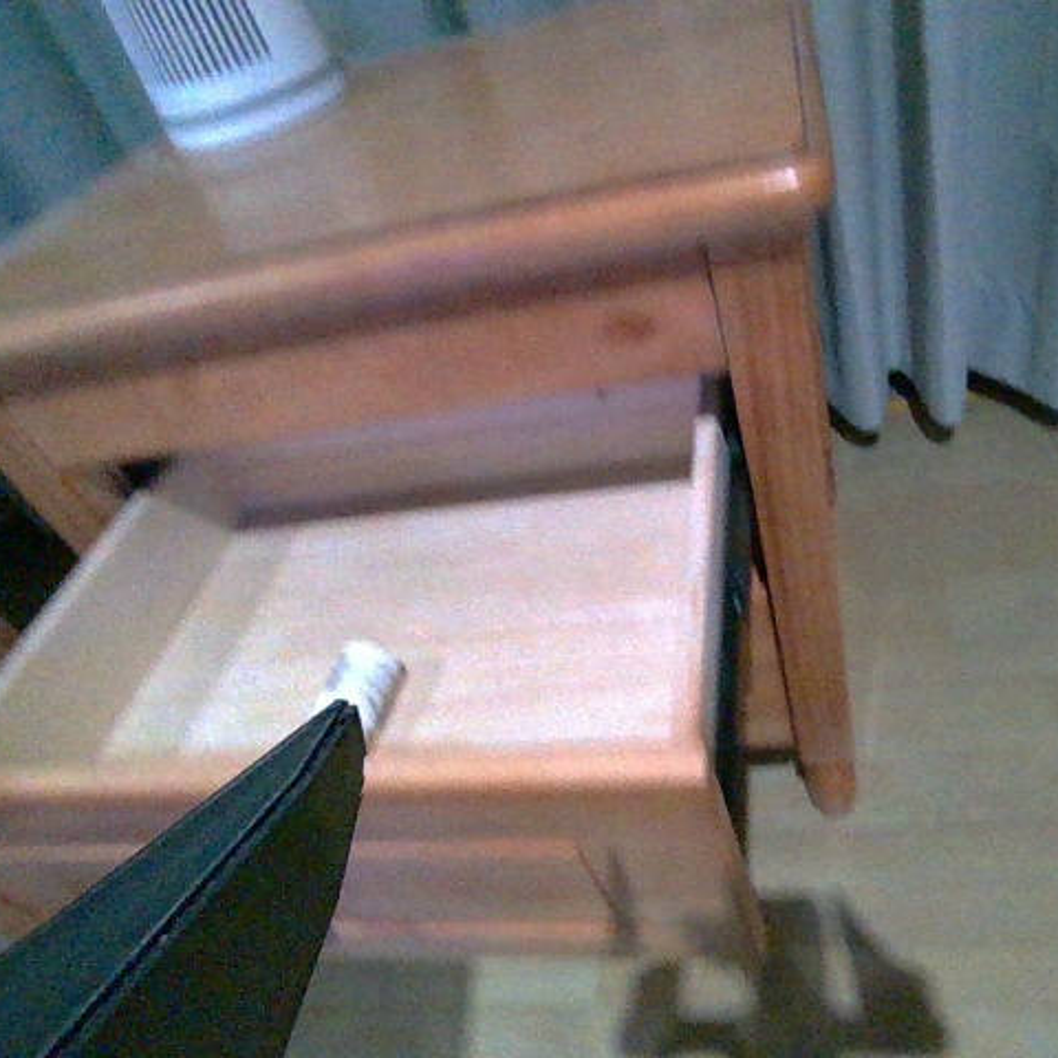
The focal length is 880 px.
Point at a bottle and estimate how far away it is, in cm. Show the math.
Position in the image: (362, 677)
Endpoints: (328, 672), (393, 705)
Size in the image = √((393 - 328)² + (705 - 672)²) = 73 px
Real size ≈ 3.6 cm
Distance from the camera = focal length × real size / size in the image = 880 × 3.6 / 73 = 43.4 cm
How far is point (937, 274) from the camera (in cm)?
84.6
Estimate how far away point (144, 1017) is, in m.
0.063
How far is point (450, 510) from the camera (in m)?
0.557
